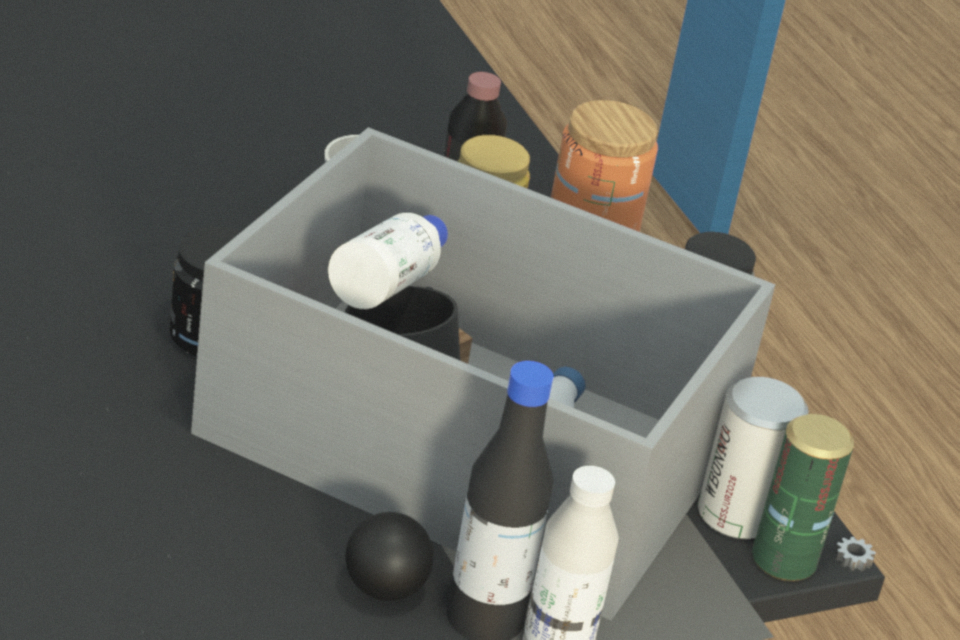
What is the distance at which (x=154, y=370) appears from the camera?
184.0 centimetres

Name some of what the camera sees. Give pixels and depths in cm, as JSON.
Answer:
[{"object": "bottle", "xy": [575, 562], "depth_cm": 155.0}]

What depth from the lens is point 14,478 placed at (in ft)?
5.592

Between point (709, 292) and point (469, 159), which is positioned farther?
point (469, 159)

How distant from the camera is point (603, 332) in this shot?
1859mm

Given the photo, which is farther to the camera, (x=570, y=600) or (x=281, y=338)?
(x=281, y=338)

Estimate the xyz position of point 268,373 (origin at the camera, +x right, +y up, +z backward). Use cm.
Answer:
(-16.6, -4.2, -170.7)

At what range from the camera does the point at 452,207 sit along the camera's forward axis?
1869 millimetres

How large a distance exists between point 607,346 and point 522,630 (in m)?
0.315

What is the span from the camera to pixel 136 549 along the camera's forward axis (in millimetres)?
1658

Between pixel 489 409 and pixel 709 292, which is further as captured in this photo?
pixel 709 292

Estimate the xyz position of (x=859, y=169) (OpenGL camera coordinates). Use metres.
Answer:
(0.636, 0.252, -3.655)

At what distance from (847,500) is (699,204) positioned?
0.658 meters

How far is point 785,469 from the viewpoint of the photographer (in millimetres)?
1679

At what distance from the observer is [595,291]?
184.2 cm

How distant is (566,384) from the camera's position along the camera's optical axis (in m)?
1.827

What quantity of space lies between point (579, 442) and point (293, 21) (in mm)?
923

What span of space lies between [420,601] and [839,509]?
135.8cm
